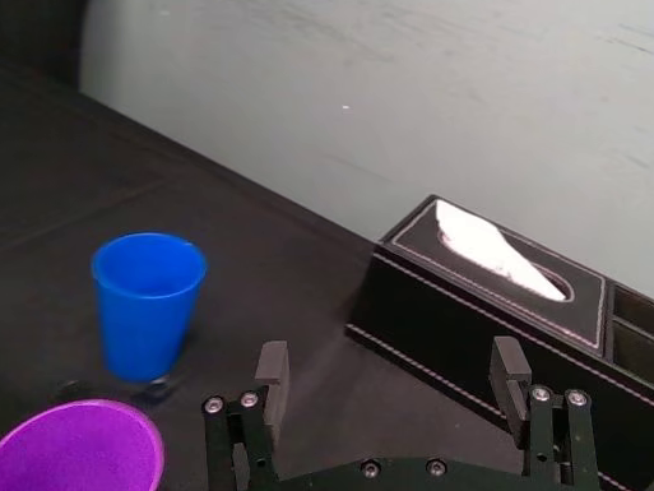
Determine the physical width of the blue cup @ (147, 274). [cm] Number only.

5.5

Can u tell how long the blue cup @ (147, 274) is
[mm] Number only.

94

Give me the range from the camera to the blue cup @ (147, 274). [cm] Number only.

34.2

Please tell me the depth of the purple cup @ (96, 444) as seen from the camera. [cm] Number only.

22.7

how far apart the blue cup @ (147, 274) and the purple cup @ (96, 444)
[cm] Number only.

13.2

